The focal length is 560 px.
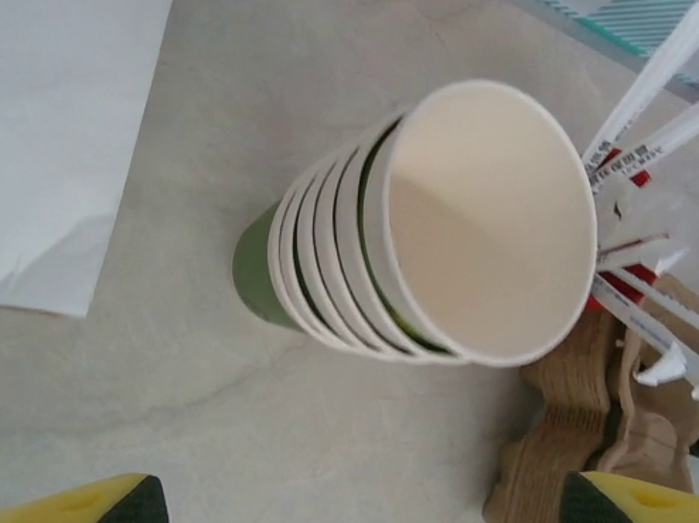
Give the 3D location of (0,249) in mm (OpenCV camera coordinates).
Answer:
(-137, -5, 220)

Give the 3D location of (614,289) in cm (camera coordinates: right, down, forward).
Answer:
(13.7, 1.4, 28.4)

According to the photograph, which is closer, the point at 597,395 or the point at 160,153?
the point at 160,153

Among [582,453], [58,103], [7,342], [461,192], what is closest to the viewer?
[461,192]

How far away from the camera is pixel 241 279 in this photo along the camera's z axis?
31.2 centimetres

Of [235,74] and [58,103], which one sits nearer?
[58,103]

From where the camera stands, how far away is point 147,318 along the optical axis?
0.986ft

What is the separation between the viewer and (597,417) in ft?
1.116

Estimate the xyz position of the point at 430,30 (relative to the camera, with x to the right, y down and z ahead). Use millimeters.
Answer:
(60, -168, 412)

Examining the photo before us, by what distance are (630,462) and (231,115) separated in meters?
0.325

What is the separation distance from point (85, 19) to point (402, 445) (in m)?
0.299

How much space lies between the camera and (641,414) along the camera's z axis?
334 millimetres

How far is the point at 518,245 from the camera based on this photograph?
21.1cm

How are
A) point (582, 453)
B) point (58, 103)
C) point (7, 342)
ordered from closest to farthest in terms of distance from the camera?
1. point (58, 103)
2. point (7, 342)
3. point (582, 453)

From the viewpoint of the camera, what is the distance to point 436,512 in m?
0.375

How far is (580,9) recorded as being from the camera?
0.501m

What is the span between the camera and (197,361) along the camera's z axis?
0.310 metres

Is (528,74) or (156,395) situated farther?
(528,74)

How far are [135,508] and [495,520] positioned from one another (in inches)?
13.80

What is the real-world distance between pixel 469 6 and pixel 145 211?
0.292 metres

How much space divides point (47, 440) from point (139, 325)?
71mm

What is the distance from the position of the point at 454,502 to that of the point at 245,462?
6.31 inches

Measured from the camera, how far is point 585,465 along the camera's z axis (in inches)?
12.71
